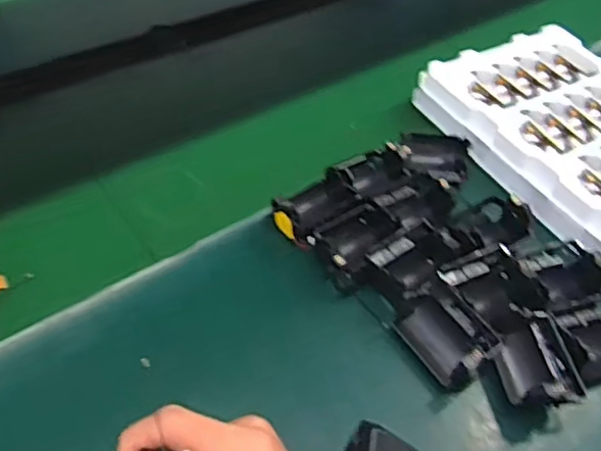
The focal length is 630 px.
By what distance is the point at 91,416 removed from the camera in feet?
1.540

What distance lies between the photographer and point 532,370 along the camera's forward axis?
50.2cm

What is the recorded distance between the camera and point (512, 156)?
62.3 centimetres

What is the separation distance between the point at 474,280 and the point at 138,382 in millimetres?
284

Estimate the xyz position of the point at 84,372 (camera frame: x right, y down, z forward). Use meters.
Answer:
(-0.158, 0.104, 0.479)

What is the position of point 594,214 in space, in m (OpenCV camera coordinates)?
(0.263, -0.013, 0.565)

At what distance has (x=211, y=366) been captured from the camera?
0.497 metres

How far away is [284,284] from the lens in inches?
20.85

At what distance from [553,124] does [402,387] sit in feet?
1.103

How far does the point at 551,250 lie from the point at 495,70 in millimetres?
244

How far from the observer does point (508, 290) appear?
542 millimetres

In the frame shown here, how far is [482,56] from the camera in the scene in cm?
71.2

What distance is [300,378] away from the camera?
49.9 centimetres

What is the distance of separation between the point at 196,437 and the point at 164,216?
0.944ft

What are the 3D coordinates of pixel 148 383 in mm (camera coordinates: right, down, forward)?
(-113, 113, 486)

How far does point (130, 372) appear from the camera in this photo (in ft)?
1.598
